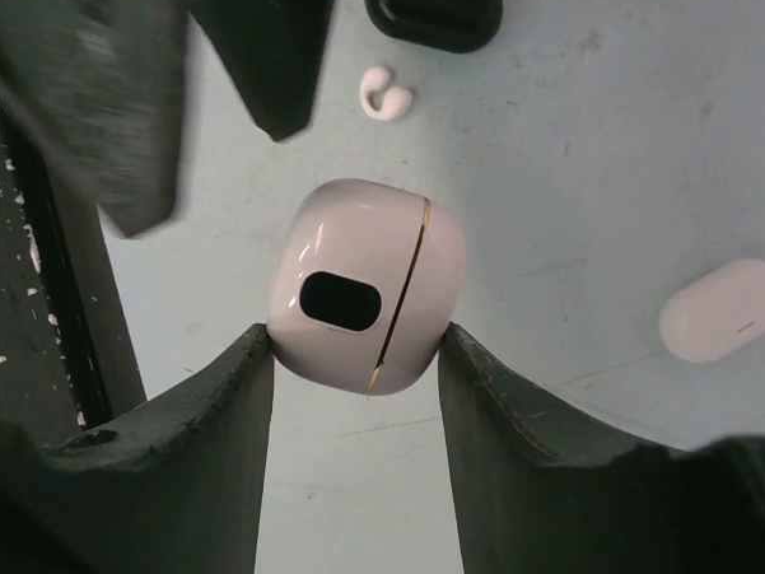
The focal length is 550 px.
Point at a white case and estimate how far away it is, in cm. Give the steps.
Position in the image: (368, 288)
Edge pixels: (336, 387), (397, 190)
Span in pixels = sqrt((397 - 336)^2 + (387 - 190)^2) = 206 px
Physical span: about 5.0 cm
Depth = focal length * physical span / span in pixels = 550 * 5.0 / 206 = 13.3 cm
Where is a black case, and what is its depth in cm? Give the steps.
Position in the image: (435, 0)
Edge pixels: (367, 8), (502, 8)
Span in pixels = 502 - 367 = 135 px
Physical span: about 6.4 cm
Depth = focal length * physical span / span in pixels = 550 * 6.4 / 135 = 26.1 cm
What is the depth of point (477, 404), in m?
0.094
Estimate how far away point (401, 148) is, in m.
0.281
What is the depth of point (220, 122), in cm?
27.7
